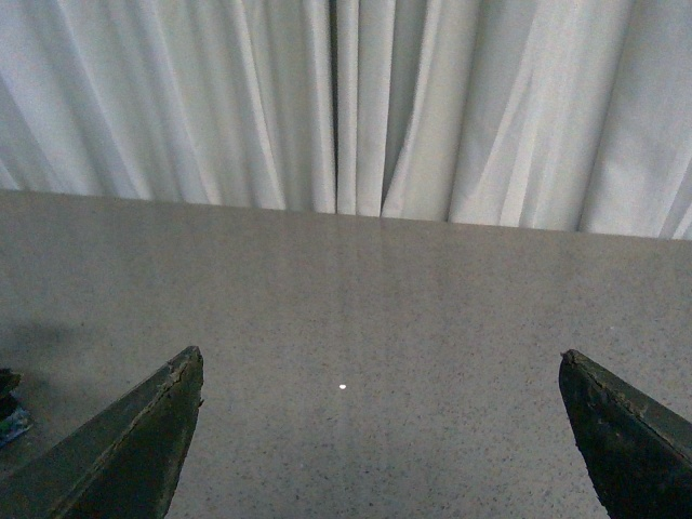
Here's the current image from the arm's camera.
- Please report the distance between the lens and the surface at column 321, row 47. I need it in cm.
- Around 54.8 cm.
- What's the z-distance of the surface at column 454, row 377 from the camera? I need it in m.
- Around 0.396 m.
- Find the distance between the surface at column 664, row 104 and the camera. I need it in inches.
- Around 19.1 in.
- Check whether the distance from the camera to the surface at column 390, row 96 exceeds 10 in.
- Yes.
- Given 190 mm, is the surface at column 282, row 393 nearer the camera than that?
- No.
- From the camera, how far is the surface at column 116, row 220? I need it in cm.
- Around 70.6 cm.
